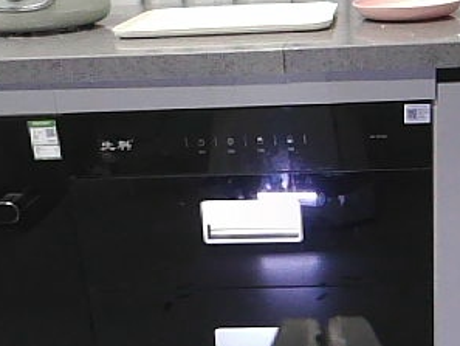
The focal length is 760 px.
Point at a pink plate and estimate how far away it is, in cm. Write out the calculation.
Position in the image: (437, 2)
Edges: (353, 6), (459, 6)
Span in pixels = 459 - 353 = 106 px
Real span ≈ 18.3 cm
Depth = focal length * real span / span in pixels = 760 * 18.3 / 106 = 131.2 cm
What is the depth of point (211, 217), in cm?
125.8
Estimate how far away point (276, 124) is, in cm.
119.4
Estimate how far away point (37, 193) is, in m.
1.258
